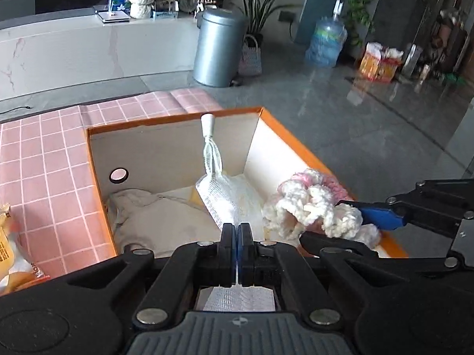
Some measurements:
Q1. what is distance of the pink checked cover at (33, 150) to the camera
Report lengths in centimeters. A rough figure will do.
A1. 36 cm.

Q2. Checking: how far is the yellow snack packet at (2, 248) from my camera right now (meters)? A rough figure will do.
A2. 0.21 m.

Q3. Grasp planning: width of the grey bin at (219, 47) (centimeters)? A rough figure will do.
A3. 24 cm.

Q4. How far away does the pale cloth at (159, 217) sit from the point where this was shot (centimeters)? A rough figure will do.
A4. 29 cm.

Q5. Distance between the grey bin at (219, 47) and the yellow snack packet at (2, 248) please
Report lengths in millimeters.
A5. 1392 mm.

